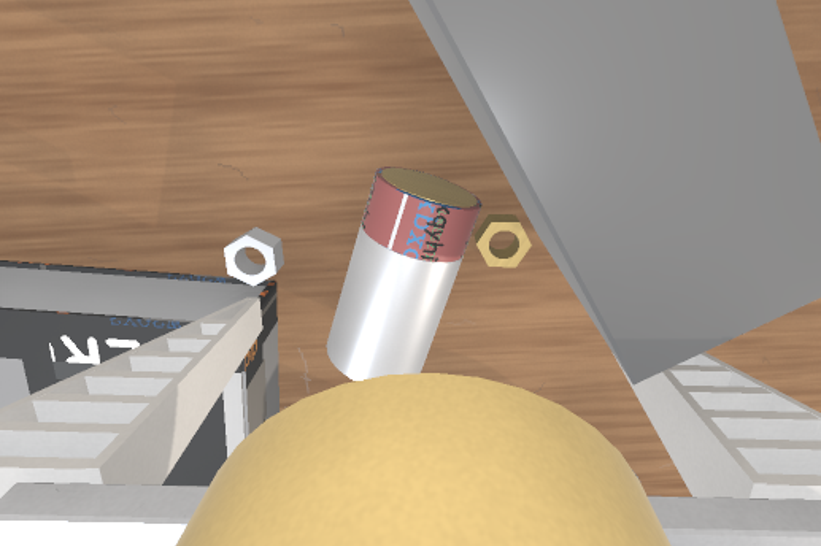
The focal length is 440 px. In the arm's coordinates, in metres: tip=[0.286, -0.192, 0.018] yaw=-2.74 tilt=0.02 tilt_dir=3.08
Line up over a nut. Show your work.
Nut: pixel (507, 253)
Going straight down, the gripper lands at: (435, 311)
Offset right in the image ≈ 0.025 m
Offset up in the image ≈ 0.009 m
Image right, in the arm's axes = (cos(yaw), sin(yaw)) = (cos(-2.74), sin(-2.74)) = (-0.920, -0.391)
Image up, in the arm's axes = (-sin(yaw), cos(yaw)) = (0.391, -0.920)
Move = offset right × image right + offset up × image up = 0.025 × (-0.920, -0.391) + 0.009 × (0.391, -0.920) = (-0.019, -0.018) m
New position = tip + move = (0.286, -0.192) + (-0.019, -0.018) = (0.267, -0.210) m
Distance to move = √((-0.019)² + (-0.018)²) = 0.026 m
Already lined up (within 0.02 m)? 0.026 ≥ 0.02, so no
